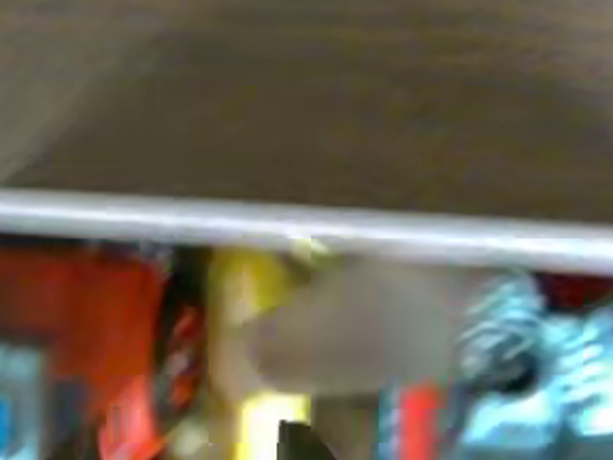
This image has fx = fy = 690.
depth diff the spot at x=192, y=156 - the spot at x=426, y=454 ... 0.050 meters
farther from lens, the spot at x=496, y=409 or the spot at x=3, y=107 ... the spot at x=3, y=107
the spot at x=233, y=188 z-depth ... 0.176 meters
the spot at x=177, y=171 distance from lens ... 0.177 meters
